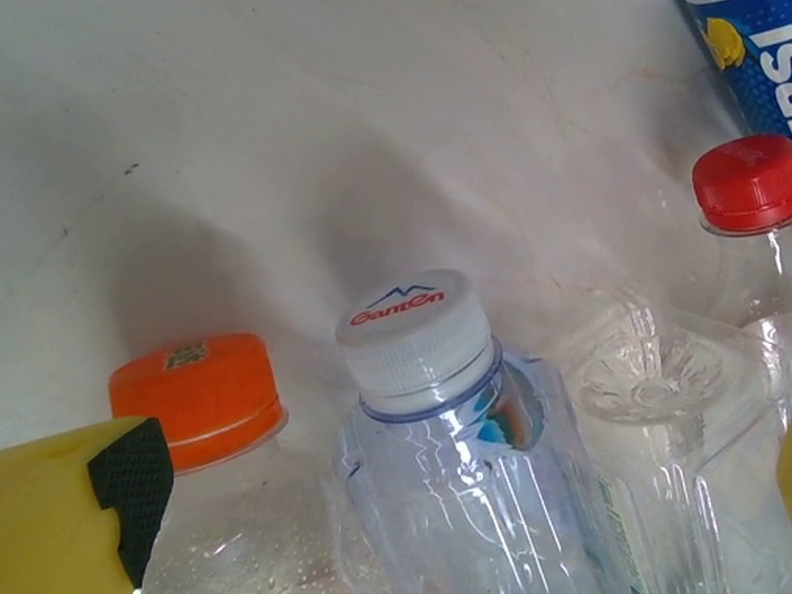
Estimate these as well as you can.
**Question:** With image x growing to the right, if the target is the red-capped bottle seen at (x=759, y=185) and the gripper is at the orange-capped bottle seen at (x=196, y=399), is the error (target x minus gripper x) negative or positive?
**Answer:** positive

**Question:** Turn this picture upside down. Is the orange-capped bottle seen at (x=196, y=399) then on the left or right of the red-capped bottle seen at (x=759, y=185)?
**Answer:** right

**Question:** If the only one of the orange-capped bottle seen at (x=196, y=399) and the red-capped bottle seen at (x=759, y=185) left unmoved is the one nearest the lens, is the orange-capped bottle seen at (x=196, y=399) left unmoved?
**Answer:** yes

